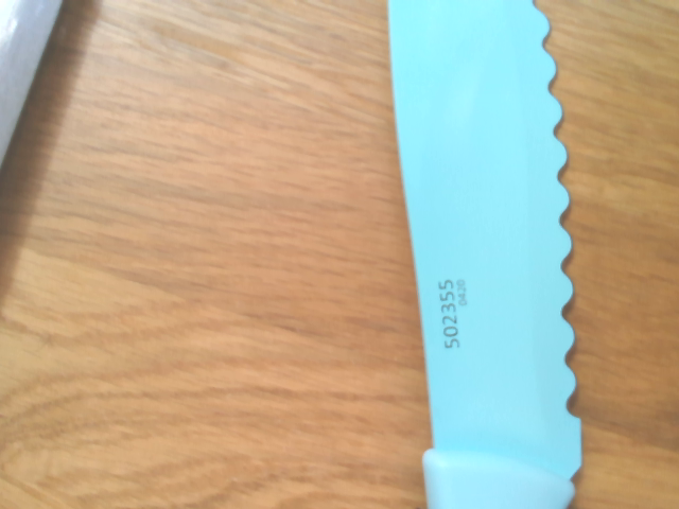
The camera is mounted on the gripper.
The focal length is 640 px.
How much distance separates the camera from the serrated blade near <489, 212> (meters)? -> roughly 0.142 m
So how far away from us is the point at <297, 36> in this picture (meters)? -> roughly 0.145 m
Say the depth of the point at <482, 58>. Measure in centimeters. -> roughly 14.3 cm
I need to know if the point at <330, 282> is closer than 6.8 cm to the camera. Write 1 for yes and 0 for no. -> 0
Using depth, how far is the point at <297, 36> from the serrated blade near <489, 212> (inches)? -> roughly 2.3 in
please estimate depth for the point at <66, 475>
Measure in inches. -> roughly 5.6 in
